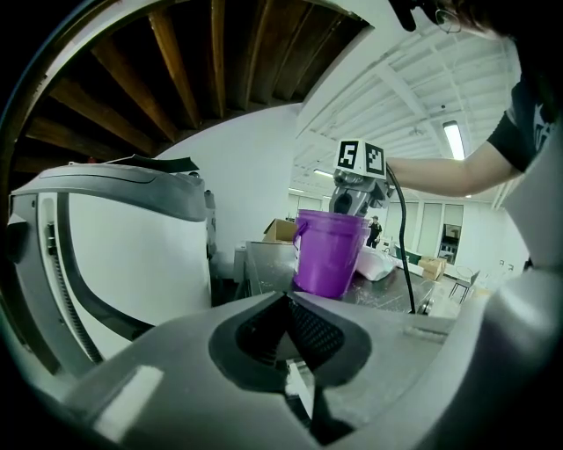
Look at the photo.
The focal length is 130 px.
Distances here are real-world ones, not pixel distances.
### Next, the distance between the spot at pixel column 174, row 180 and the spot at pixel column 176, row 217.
The Euclidean distance from the spot at pixel column 174, row 180 to the spot at pixel column 176, row 217 measures 92 millimetres.

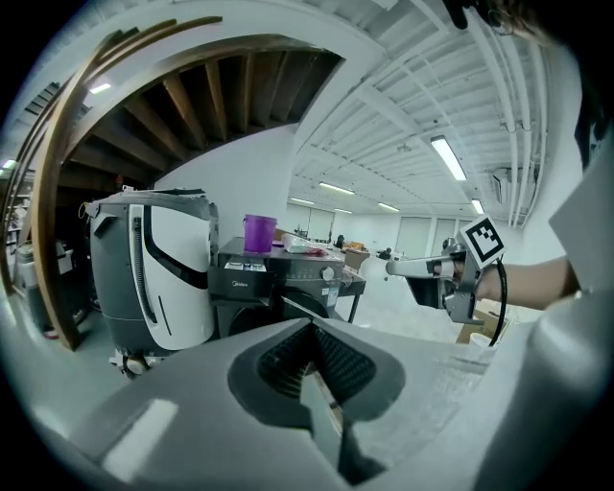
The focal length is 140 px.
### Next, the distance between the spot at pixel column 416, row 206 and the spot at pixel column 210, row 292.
The Euclidean distance from the spot at pixel column 416, row 206 to the spot at pixel column 210, row 292 measures 5916 millimetres.

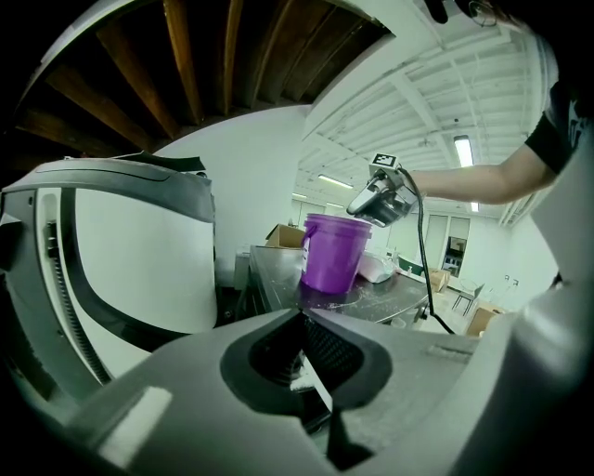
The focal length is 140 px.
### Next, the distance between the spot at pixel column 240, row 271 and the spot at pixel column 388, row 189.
The Euclidean distance from the spot at pixel column 240, row 271 to the spot at pixel column 388, row 189 measures 1132 millimetres.

